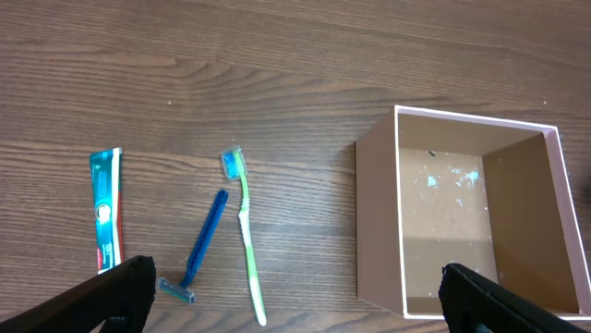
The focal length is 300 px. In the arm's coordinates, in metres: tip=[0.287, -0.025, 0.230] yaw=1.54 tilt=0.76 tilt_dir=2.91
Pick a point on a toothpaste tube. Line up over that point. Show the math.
Toothpaste tube: pixel (105, 160)
Where the gripper would land: (252, 260)
Offset right in the picture ≈ -0.158 m
Offset up in the picture ≈ 0.097 m
Picture right, in the arm's axes = (cos(yaw), sin(yaw)) = (cos(1.54), sin(1.54)) = (0.031, 1.000)
Picture up, in the arm's axes = (-sin(yaw), cos(yaw)) = (-1.000, 0.031)
Move = offset right * picture right + offset up * picture up = -0.158 * (0.031, 1.000) + 0.097 * (-1.000, 0.031) = (-0.102, -0.155) m
New position = tip + move = (0.287, -0.025) + (-0.102, -0.155) = (0.185, -0.180) m
Distance to move = sqrt((-0.102)^2 + (-0.155)^2) = 0.186 m
Lined up already (within 0.02 m)? 0.186 >= 0.02, so no
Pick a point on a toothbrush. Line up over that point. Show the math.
Toothbrush: pixel (233, 157)
Where the gripper would land: (252, 260)
Offset right in the picture ≈ -0.027 m
Offset up in the picture ≈ 0.108 m
Picture right, in the arm's axes = (cos(yaw), sin(yaw)) = (cos(1.54), sin(1.54)) = (0.031, 1.000)
Picture up, in the arm's axes = (-sin(yaw), cos(yaw)) = (-1.000, 0.031)
Move = offset right * picture right + offset up * picture up = -0.027 * (0.031, 1.000) + 0.108 * (-1.000, 0.031) = (-0.109, -0.024) m
New position = tip + move = (0.287, -0.025) + (-0.109, -0.024) = (0.178, -0.049) m
Distance to move = sqrt((-0.109)^2 + (-0.024)^2) = 0.112 m
Lined up already (within 0.02 m)? 0.112 >= 0.02, so no
